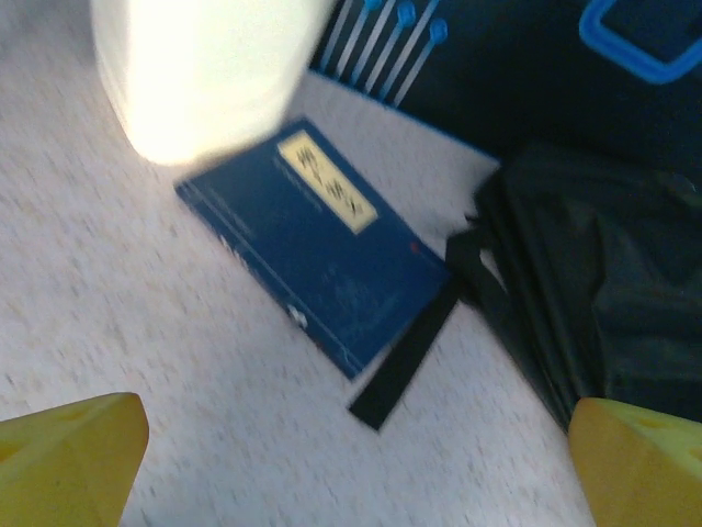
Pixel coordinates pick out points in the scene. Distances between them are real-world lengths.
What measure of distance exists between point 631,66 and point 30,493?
1.815 feet

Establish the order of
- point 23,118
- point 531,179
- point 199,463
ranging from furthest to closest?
point 531,179 → point 23,118 → point 199,463

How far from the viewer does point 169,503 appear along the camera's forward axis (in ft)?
0.69

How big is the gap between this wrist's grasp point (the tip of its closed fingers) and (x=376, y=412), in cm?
19.8

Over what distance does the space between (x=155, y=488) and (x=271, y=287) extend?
13.0 centimetres

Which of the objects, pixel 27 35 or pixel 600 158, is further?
pixel 600 158

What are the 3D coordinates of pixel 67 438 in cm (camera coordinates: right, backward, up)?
(-4.7, -7.1, -2.9)

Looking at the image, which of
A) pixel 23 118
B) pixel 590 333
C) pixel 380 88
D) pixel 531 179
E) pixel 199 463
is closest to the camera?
pixel 199 463

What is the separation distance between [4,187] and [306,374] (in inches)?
8.60

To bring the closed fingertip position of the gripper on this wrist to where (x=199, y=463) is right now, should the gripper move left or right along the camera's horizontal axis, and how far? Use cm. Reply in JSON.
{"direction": "left", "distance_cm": 8.2}

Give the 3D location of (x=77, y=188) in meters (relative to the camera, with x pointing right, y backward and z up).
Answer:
(-0.179, -0.276, 0.049)

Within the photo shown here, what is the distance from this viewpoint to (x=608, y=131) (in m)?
0.49

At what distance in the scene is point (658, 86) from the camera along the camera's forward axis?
446mm

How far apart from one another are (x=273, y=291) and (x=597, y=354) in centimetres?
25.0

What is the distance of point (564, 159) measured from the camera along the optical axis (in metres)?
0.43

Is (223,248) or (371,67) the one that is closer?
(223,248)

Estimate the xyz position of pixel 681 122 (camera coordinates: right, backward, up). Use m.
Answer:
(0.372, -0.474, 0.158)

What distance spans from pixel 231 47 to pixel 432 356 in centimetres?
24.9

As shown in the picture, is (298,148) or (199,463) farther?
(298,148)

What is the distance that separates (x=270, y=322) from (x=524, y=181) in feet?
0.90

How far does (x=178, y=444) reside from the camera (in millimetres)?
225

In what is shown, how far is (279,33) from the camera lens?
26.4 centimetres

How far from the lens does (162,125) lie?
291 mm

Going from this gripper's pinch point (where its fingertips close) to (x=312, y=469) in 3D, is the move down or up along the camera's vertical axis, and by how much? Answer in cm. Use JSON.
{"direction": "down", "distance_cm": 8.5}

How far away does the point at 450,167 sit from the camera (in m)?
0.46

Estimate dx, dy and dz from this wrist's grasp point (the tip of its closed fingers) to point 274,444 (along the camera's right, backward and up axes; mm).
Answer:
(-45, -152, -70)

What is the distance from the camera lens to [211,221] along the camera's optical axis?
0.965ft
